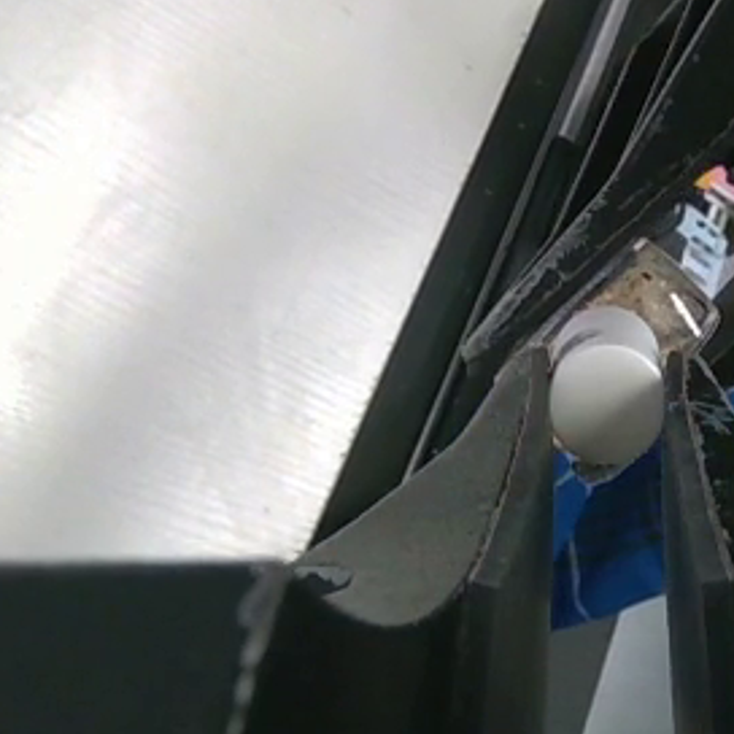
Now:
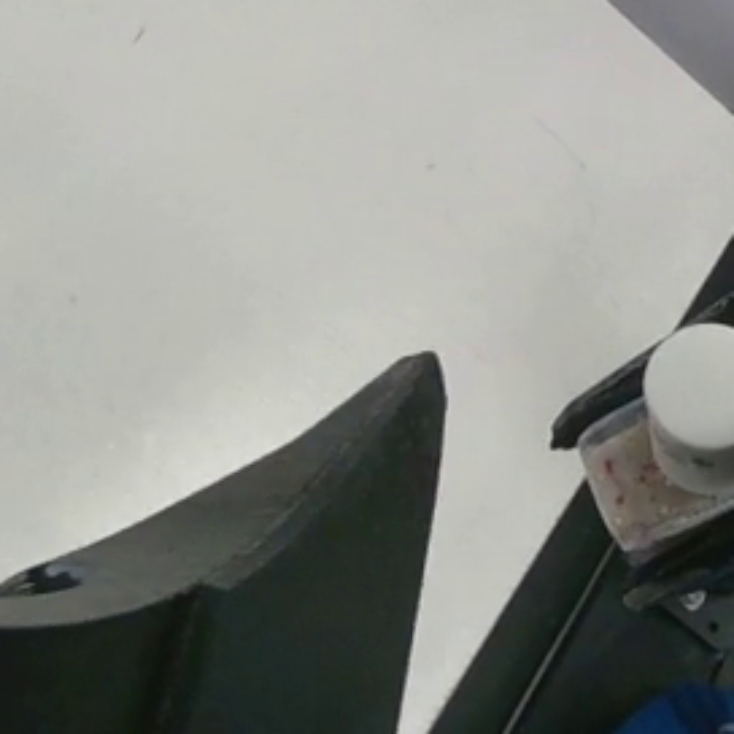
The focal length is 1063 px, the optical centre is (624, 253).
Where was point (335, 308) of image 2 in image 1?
out of view
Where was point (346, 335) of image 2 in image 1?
[185, 2]
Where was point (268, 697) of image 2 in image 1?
on the gripper
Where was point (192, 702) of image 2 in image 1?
on the gripper
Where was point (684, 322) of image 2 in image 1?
out of view
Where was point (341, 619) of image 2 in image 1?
on the gripper
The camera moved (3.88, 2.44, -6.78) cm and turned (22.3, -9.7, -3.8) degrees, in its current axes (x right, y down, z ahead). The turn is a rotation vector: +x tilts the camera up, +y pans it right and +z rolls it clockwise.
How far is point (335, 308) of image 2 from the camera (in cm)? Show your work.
In image 1: out of view, so can't triangulate
Estimated depth ≈ 56.1 cm
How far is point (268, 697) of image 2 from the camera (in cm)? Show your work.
In image 1: it moves with the camera, so can't triangulate
Estimated depth ≈ 8.0 cm
